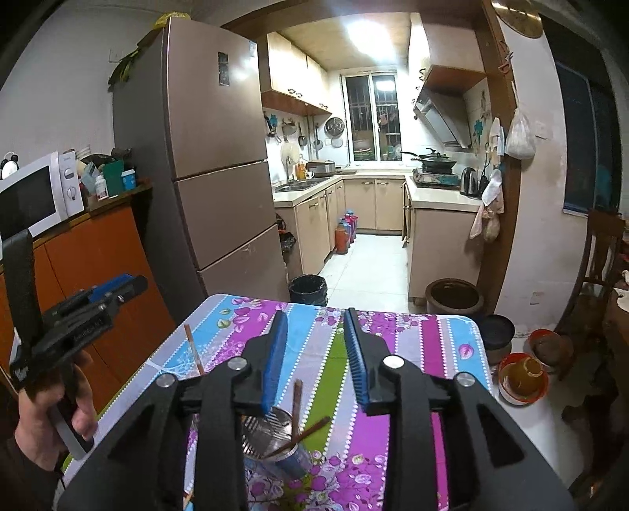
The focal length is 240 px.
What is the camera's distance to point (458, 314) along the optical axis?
1.124 m

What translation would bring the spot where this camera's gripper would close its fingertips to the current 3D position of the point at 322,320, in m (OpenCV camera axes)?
(0.016, 0.111, 0.451)

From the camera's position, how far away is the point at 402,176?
8.505 feet

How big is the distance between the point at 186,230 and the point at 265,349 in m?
0.827

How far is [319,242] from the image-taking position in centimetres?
217.5

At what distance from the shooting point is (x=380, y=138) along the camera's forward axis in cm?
299.1

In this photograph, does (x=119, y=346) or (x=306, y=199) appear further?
(x=306, y=199)

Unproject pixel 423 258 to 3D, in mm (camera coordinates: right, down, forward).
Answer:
(711, -13, 1491)

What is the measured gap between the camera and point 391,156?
120.26 inches

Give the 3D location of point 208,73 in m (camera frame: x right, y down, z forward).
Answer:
(-0.421, -0.731, 0.662)

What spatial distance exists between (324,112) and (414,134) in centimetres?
121.9

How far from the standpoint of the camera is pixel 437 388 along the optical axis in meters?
0.066

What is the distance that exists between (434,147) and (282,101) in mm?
1920

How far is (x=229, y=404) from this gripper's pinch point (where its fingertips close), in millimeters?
75

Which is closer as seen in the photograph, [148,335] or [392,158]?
[148,335]

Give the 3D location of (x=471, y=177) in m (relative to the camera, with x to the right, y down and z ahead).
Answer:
(1.114, -0.590, 1.393)

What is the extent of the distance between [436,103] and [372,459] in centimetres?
215.4

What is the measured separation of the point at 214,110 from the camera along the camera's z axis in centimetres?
75.6

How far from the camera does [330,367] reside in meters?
0.444

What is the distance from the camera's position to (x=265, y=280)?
4.035 ft

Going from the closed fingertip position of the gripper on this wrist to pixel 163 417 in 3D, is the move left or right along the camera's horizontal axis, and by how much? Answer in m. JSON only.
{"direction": "left", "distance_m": 0.046}

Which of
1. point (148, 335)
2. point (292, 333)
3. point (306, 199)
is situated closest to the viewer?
point (292, 333)

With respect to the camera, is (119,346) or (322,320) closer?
(322,320)

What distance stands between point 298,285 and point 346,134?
7.778 feet

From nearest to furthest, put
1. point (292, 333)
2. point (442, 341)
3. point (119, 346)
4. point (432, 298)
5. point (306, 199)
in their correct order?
1. point (442, 341)
2. point (292, 333)
3. point (119, 346)
4. point (432, 298)
5. point (306, 199)

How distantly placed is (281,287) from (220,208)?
64.5 cm

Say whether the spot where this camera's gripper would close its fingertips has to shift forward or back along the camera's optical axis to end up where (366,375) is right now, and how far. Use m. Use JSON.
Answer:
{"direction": "back", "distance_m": 0.055}
